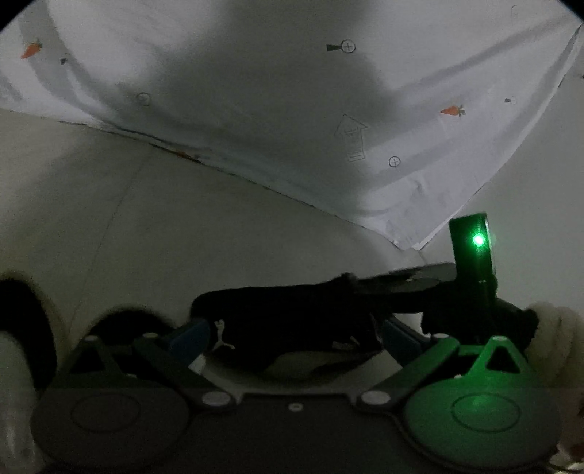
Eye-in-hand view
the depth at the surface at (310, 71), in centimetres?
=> 40.0 cm
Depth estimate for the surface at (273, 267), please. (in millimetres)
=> 386 mm
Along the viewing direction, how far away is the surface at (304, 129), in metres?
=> 0.481 m
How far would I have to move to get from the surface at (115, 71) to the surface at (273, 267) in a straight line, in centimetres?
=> 44.2 cm
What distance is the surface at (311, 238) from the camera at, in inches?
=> 19.8 in
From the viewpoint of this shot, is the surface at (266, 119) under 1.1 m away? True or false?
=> true
